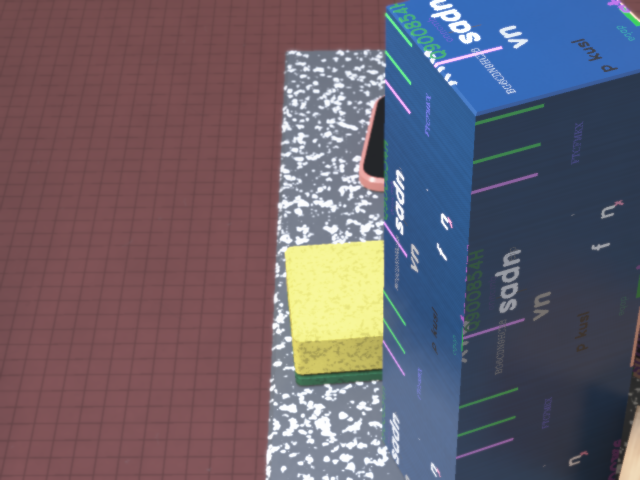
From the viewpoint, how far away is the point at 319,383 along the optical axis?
0.664 m

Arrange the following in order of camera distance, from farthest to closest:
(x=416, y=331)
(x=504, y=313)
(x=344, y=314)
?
1. (x=344, y=314)
2. (x=416, y=331)
3. (x=504, y=313)

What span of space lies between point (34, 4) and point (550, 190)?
67.17 inches

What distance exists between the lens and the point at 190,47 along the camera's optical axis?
2016 millimetres

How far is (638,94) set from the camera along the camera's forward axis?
1.565ft

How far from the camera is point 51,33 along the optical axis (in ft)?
6.718

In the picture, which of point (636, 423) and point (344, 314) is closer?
point (636, 423)

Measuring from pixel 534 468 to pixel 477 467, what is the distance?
1.07 inches

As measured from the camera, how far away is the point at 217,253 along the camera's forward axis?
170.8 centimetres

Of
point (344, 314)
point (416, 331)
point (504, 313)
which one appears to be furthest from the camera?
point (344, 314)

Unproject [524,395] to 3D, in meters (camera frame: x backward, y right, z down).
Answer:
(-0.549, 0.073, 0.055)

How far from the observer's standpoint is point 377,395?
0.660 metres

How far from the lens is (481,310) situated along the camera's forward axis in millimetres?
512

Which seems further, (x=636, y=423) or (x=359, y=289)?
(x=359, y=289)

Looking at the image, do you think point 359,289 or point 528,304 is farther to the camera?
point 359,289

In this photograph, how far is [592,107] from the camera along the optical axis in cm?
47.3

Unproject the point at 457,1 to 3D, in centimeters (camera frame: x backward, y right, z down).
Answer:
(-50.2, 4.5, -7.8)

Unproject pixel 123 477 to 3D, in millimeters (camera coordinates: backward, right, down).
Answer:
(-1468, -187, 226)

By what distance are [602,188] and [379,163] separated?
0.278 m

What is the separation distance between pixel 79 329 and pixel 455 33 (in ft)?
3.879

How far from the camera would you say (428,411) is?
0.572 metres

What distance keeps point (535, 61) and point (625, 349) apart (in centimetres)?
13.1

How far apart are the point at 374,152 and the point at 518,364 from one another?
256 millimetres
